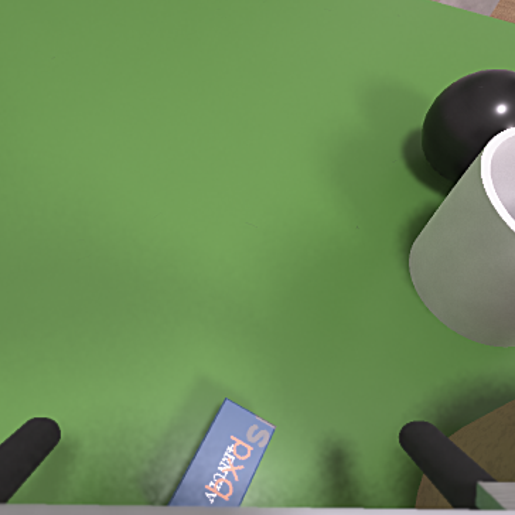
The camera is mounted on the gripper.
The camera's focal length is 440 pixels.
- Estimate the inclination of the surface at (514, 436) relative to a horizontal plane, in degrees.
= 86
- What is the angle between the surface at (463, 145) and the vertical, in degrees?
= 12
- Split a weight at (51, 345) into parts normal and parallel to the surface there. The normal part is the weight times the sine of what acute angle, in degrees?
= 90
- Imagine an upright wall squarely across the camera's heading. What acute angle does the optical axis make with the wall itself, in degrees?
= 34
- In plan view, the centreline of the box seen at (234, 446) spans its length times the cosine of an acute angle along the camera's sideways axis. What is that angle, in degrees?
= 64
